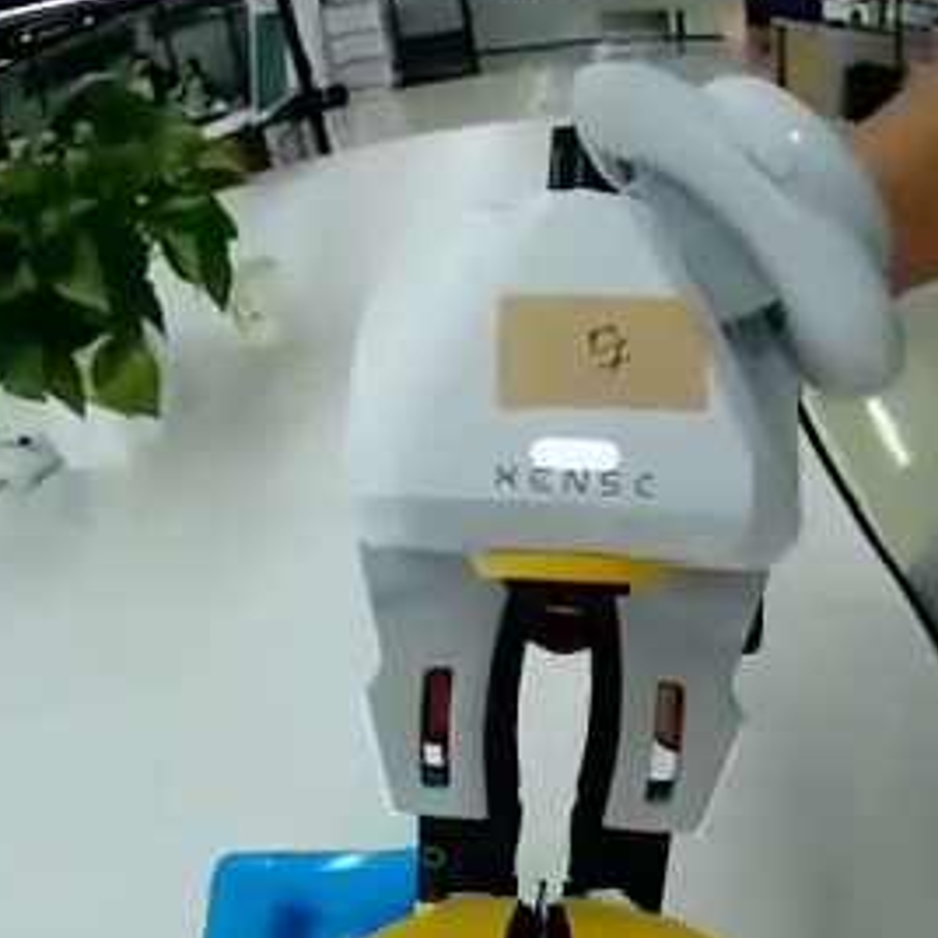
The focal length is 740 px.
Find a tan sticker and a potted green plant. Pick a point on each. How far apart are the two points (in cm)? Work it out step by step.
Tan sticker: at (568, 351), depth ≈ 8.8 cm
Potted green plant: at (22, 299), depth ≈ 42.6 cm
Difference across the image ≈ 41.9 cm
Depth difference = 42.6 - 8.8 = 33.8 cm
Total distance = √(difference across the image² + depth difference²) = √(41.9² + 33.8²) = 53.8 cm
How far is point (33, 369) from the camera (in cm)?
43.8
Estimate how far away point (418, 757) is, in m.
0.157
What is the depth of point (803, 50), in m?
3.873
